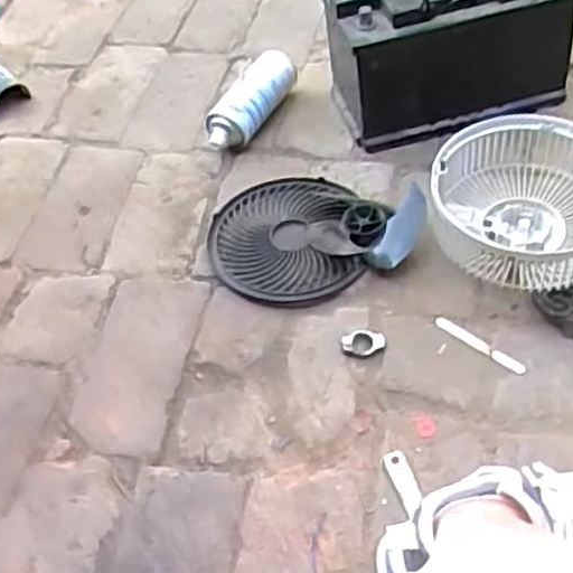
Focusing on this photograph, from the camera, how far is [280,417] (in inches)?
33.47

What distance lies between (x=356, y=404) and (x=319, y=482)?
3.63 inches

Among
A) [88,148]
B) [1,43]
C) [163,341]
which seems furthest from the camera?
[1,43]

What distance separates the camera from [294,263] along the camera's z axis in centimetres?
95.9

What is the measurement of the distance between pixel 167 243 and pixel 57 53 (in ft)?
1.657

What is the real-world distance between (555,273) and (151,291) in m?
0.470

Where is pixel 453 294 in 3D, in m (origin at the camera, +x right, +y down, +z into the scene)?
(0.189, 0.010, 0.900)

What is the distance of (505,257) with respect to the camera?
0.841m

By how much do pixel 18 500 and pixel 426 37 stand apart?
26.99 inches

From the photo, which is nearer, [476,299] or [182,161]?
[476,299]

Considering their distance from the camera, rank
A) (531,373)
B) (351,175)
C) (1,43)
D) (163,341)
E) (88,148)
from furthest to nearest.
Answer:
1. (1,43)
2. (88,148)
3. (351,175)
4. (163,341)
5. (531,373)

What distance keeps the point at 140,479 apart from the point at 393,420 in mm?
266

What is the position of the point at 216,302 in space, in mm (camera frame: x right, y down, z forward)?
(-82, 19, 954)

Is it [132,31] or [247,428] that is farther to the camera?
[132,31]

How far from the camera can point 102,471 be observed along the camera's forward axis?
83.9 centimetres

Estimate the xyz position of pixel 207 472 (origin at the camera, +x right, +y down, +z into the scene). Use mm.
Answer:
(-80, 190, 822)

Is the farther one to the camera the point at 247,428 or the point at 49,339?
the point at 49,339

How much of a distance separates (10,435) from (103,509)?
14.4cm

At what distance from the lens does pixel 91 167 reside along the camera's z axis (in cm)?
114.1

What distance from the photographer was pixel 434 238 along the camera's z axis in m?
0.910

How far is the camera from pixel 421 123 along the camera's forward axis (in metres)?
1.046

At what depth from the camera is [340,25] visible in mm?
1004

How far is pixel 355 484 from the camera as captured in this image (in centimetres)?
79.4
